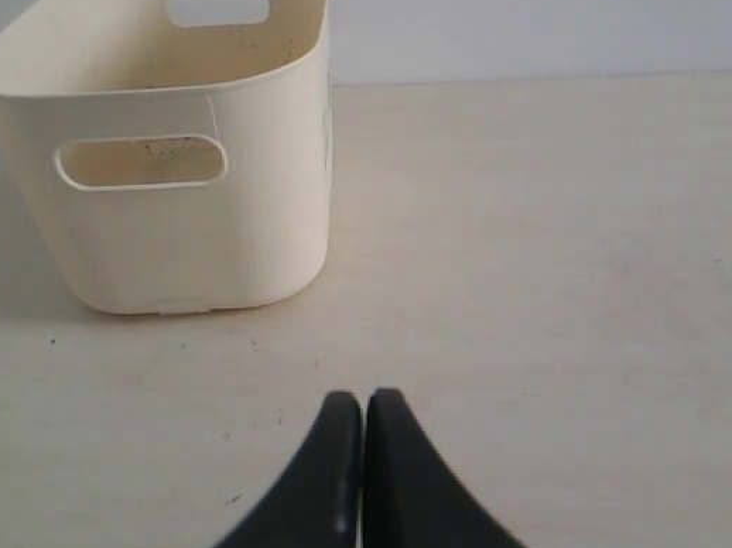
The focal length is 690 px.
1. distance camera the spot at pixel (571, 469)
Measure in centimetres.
31.7
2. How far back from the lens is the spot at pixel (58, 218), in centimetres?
36.2
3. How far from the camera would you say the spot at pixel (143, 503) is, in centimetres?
31.6
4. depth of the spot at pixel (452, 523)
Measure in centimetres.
7.8
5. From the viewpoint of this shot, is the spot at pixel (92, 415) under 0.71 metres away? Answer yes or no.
yes
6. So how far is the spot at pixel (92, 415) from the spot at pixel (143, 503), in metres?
0.064
